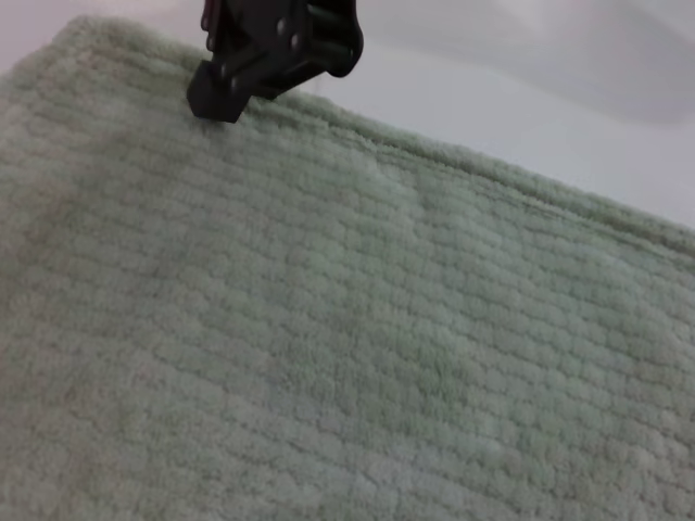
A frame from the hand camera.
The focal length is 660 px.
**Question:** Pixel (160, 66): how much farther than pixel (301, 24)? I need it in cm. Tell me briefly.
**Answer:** 8.1 cm.

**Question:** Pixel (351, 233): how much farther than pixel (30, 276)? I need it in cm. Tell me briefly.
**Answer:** 3.6 cm.

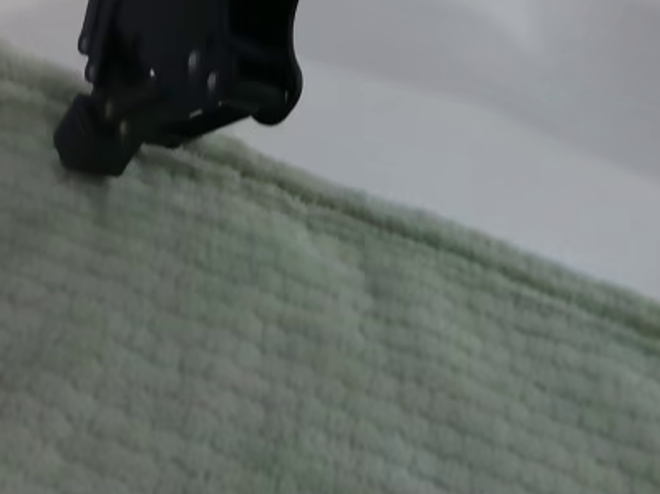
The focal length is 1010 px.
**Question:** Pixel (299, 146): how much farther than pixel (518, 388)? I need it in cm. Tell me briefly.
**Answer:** 5.7 cm.

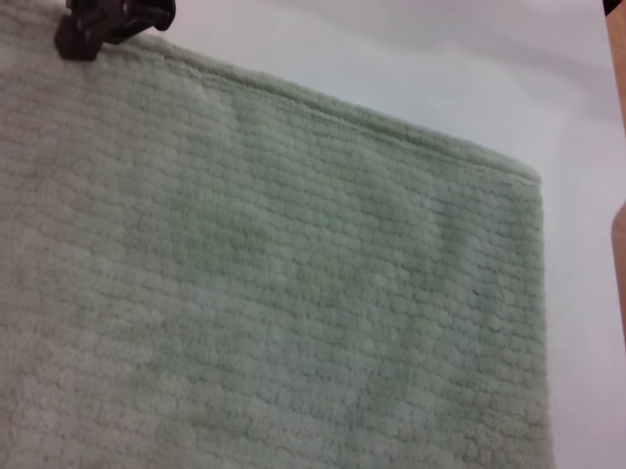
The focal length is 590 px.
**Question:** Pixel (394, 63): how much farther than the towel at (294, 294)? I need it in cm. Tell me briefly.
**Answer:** 12.2 cm.

